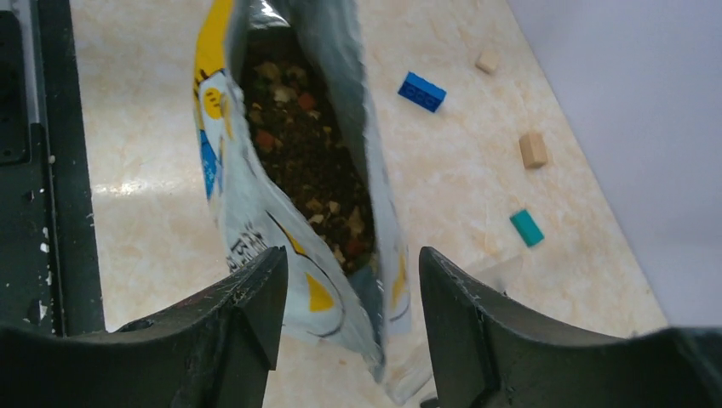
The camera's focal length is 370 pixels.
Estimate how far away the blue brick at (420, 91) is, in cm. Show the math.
True size ≈ 6.0 cm
Edge pixels: (403, 82), (440, 102)
Size in the image = √((440 − 403)² + (102 − 82)²) = 42 px
Depth = focal length × true size / size in the image = 370 × 6.0 / 42 = 52.9 cm
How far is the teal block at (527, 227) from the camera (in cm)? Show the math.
True size ≈ 5.1 cm
Edge pixels: (517, 212), (537, 243)
Size in the image = √((537 − 517)² + (243 − 212)²) = 37 px
Depth = focal length × true size / size in the image = 370 × 5.1 / 37 = 51.0 cm
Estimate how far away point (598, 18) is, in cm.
55.2
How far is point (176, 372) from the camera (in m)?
0.062
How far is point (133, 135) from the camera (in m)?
0.430
